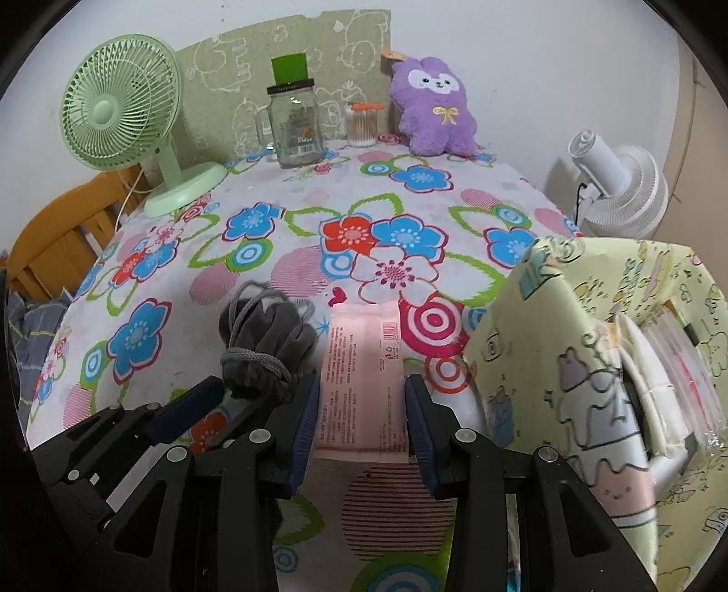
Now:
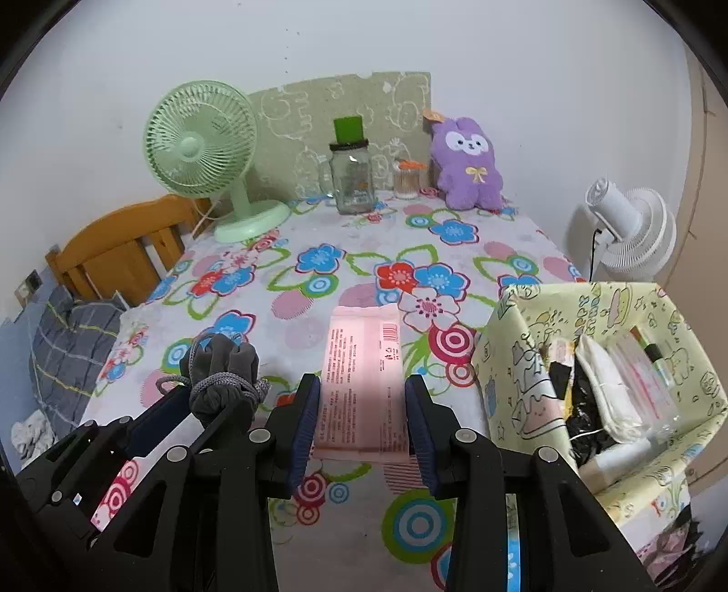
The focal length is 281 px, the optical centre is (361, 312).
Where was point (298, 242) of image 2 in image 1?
[230, 205]
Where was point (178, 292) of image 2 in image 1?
[101, 283]
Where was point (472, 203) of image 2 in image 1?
[441, 148]
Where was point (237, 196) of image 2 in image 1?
[166, 162]
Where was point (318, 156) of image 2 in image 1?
[258, 107]
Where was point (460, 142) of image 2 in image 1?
[425, 80]
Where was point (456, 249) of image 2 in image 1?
[426, 197]
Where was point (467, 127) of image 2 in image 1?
[434, 66]
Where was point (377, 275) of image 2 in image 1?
[323, 234]
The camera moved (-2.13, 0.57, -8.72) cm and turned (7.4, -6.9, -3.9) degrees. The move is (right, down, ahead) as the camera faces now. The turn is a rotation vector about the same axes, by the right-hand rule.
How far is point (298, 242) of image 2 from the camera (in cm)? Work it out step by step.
Same point in image 1: (230, 205)
Lens distortion: too large to triangulate
Estimated depth ~ 45.6 cm
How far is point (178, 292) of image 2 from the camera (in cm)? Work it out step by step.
Same point in image 1: (101, 283)
Lens distortion: too large to triangulate
Estimated depth ~ 39.6 cm
